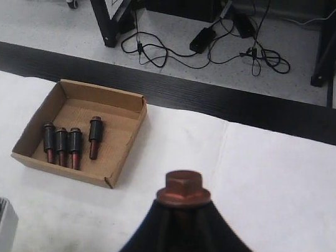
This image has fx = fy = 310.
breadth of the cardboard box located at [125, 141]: 17 cm
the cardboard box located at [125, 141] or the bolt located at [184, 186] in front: the bolt
